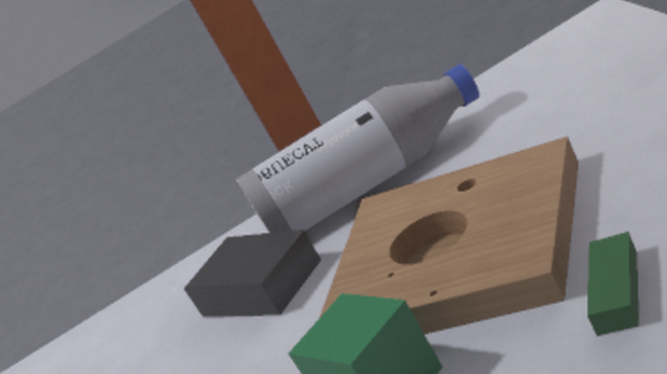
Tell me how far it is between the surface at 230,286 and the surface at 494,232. 19.6 centimeters.
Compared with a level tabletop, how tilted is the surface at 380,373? 90°.
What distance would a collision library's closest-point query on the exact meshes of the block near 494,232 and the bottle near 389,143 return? 2.8 centimeters.
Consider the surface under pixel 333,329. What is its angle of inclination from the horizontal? 0°.
